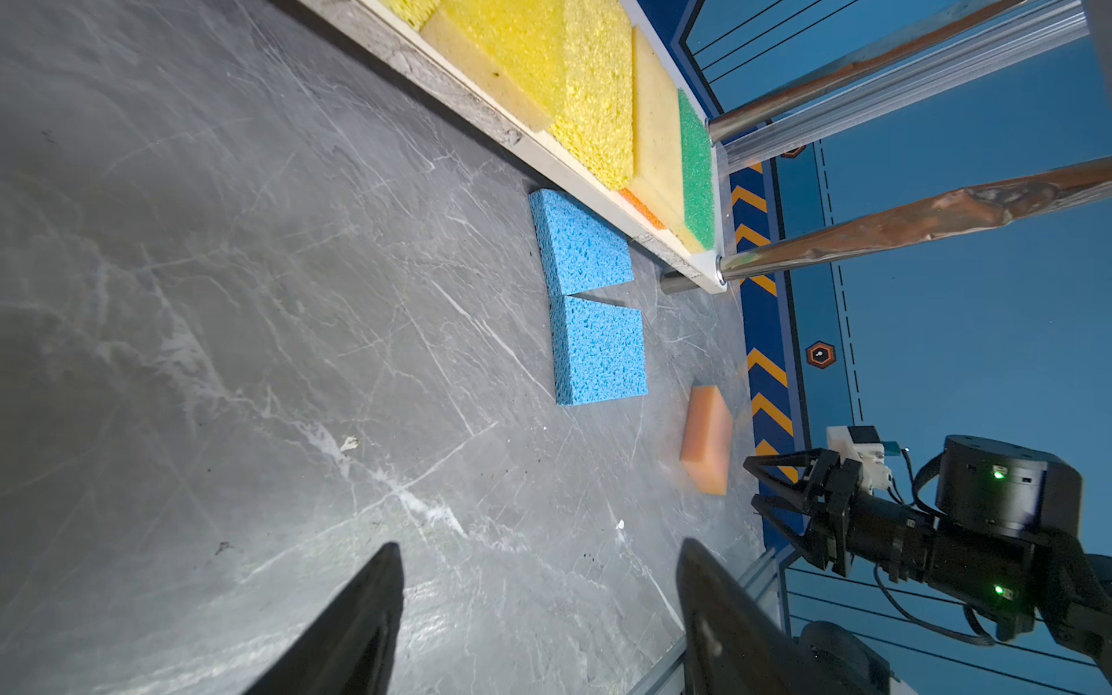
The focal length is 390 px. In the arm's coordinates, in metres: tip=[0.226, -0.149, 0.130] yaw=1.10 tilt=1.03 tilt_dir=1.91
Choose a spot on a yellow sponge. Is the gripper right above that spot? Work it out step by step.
Yellow sponge: pixel (592, 128)
Spot straight below the gripper: (330, 506)
Error right in the image ≈ 0.087 m
Error up in the image ≈ 0.184 m
Image right, in the arm's axes = (cos(yaw), sin(yaw)) = (cos(1.10), sin(1.10)) = (0.454, 0.891)
Image up, in the arm's axes = (-sin(yaw), cos(yaw)) = (-0.891, 0.454)
Move = error right * image right + error up * image up = 0.087 * (0.454, 0.891) + 0.184 * (-0.891, 0.454) = (-0.124, 0.161) m
Target = tip + move = (0.226, -0.149) + (-0.124, 0.161) = (0.102, 0.012) m
Length of the move = sqrt((-0.124)^2 + 0.161^2) = 0.203 m
Lined up (within 0.02 m)? 0.203 >= 0.02, so no
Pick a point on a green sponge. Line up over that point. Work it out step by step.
Green sponge: pixel (692, 131)
Spot straight below the gripper: (330, 506)
Error right in the image ≈ 0.238 m
Error up in the image ≈ 0.267 m
Image right, in the arm's axes = (cos(yaw), sin(yaw)) = (cos(1.10), sin(1.10)) = (0.454, 0.891)
Image up, in the arm's axes = (-sin(yaw), cos(yaw)) = (-0.891, 0.454)
Move = error right * image right + error up * image up = 0.238 * (0.454, 0.891) + 0.267 * (-0.891, 0.454) = (-0.130, 0.333) m
Target = tip + move = (0.226, -0.149) + (-0.130, 0.333) = (0.096, 0.184) m
Length of the move = sqrt((-0.130)^2 + 0.333^2) = 0.357 m
Lined up already (within 0.02 m)? 0.357 >= 0.02, so no
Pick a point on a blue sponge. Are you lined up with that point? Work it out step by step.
Blue sponge: pixel (596, 331)
Spot straight below the gripper: (330, 506)
Error right in the image ≈ 0.187 m
Error up in the image ≈ 0.102 m
Image right, in the arm's axes = (cos(yaw), sin(yaw)) = (cos(1.10), sin(1.10)) = (0.454, 0.891)
Image up, in the arm's axes = (-sin(yaw), cos(yaw)) = (-0.891, 0.454)
Move = error right * image right + error up * image up = 0.187 * (0.454, 0.891) + 0.102 * (-0.891, 0.454) = (-0.006, 0.213) m
Target = tip + move = (0.226, -0.149) + (-0.006, 0.213) = (0.220, 0.064) m
Length of the move = sqrt((-0.006)^2 + 0.213^2) = 0.213 m
Lined up (within 0.02 m)? 0.213 >= 0.02, so no
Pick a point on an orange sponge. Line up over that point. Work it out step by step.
Orange sponge: pixel (708, 435)
Spot straight below the gripper: (330, 506)
Error right in the image ≈ 0.414 m
Error up in the image ≈ 0.021 m
Image right, in the arm's axes = (cos(yaw), sin(yaw)) = (cos(1.10), sin(1.10)) = (0.454, 0.891)
Image up, in the arm's axes = (-sin(yaw), cos(yaw)) = (-0.891, 0.454)
Move = error right * image right + error up * image up = 0.414 * (0.454, 0.891) + 0.021 * (-0.891, 0.454) = (0.169, 0.378) m
Target = tip + move = (0.226, -0.149) + (0.169, 0.378) = (0.395, 0.229) m
Length of the move = sqrt(0.169^2 + 0.378^2) = 0.414 m
Lined up already (within 0.02 m)? 0.414 >= 0.02, so no
